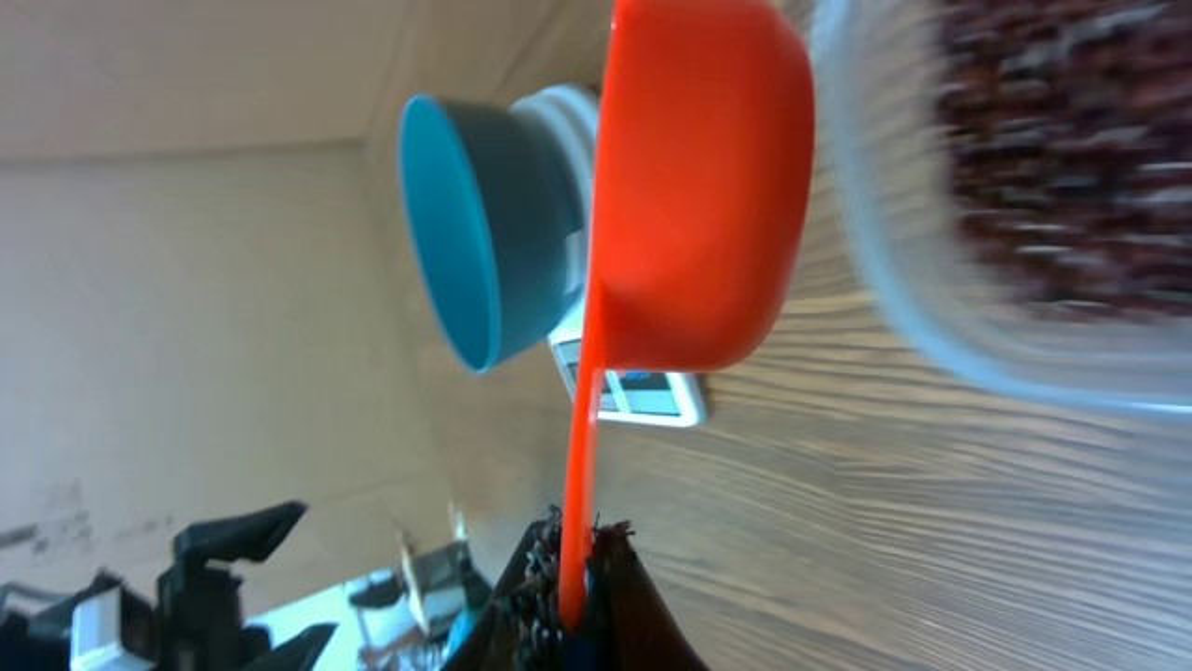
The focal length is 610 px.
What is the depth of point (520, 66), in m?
0.45
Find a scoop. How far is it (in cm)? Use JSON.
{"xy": [704, 148], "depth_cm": 9.0}
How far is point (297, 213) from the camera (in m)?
1.02
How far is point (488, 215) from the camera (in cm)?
29.3
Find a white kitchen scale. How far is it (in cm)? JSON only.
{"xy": [652, 399], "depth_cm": 36.8}
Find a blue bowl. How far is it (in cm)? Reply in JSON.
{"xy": [494, 215], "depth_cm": 29.6}
